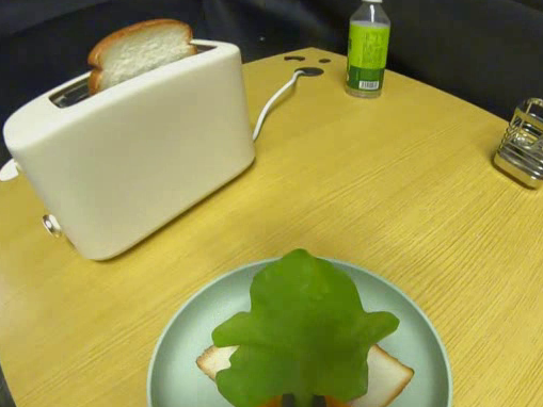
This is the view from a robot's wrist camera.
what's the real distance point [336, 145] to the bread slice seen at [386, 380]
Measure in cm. They're about 33.5 cm apart.
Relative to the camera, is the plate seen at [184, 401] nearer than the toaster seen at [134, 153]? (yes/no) Yes
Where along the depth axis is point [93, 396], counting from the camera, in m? The camera is 0.213 m from point [93, 396].
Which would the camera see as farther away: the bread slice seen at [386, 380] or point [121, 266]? Looks like point [121, 266].
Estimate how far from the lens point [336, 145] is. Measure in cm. 43.8 cm or so.
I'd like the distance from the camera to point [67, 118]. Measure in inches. About 8.2 in from the camera.
